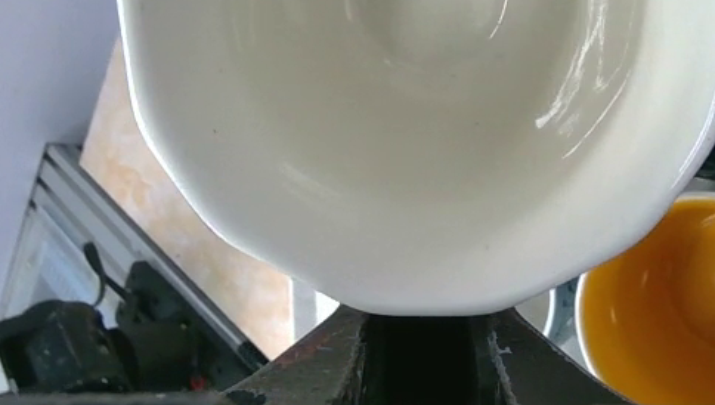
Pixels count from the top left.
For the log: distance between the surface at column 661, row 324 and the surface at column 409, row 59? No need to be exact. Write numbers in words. twenty centimetres
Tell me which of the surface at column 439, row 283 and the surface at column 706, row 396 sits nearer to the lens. the surface at column 439, row 283
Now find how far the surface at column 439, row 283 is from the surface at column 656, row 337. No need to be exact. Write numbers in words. nineteen centimetres
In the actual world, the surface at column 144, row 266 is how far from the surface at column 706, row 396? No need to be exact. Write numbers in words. fifty centimetres
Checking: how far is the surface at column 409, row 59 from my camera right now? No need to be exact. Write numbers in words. eleven centimetres
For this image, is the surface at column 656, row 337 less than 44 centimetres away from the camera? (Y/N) Y
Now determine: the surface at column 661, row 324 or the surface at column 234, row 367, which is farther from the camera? the surface at column 234, row 367
